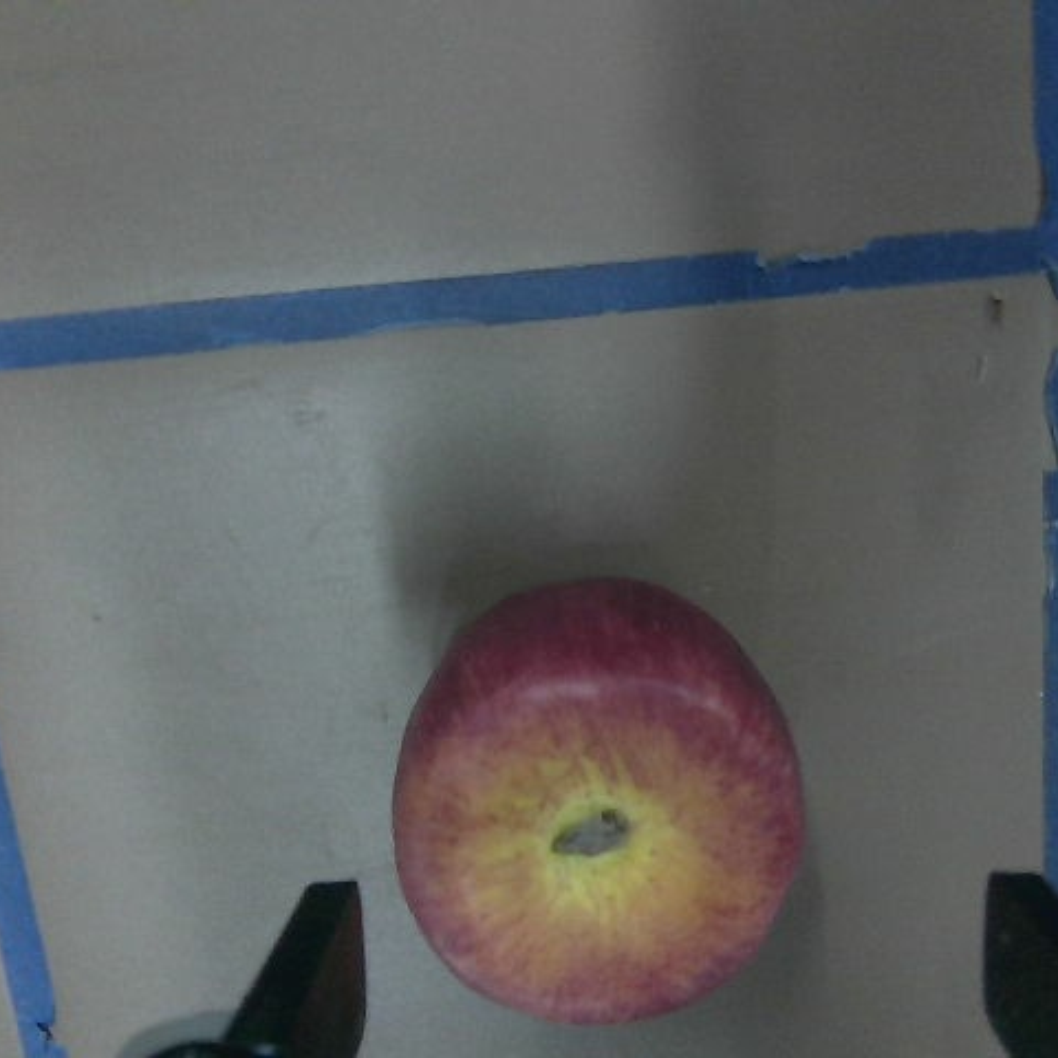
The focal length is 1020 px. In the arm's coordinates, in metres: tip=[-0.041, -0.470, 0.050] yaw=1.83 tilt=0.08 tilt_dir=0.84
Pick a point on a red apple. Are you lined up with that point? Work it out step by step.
Red apple: at (598, 810)
Going straight down, the gripper lands at: (662, 878)
Gap right in the image ≈ -0.009 m
Gap up in the image ≈ 0.012 m
Image right, in the arm's axes = (cos(yaw), sin(yaw)) = (cos(1.83), sin(1.83)) = (-0.256, 0.967)
Image up, in the arm's axes = (-sin(yaw), cos(yaw)) = (-0.967, -0.256)
Move = gap right × image right + gap up × image up = -0.009 × (-0.256, 0.967) + 0.012 × (-0.967, -0.256) = (-0.009, -0.012) m
Goal = tip + move = (-0.041, -0.470) + (-0.009, -0.012) = (-0.050, -0.482) m
Length of the move = √((-0.009)² + (-0.012)²) = 0.015 m
Lined up (within 0.02 m)? 0.015 < 0.02, so yes
